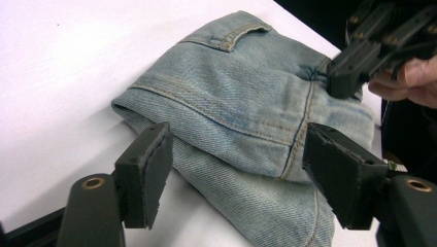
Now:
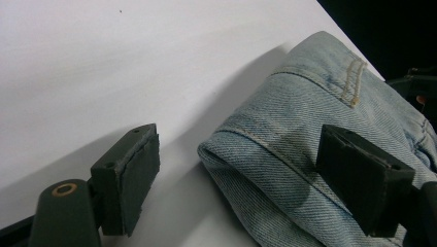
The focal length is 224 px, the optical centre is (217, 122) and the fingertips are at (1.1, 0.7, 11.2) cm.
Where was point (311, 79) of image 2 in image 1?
[195, 41]
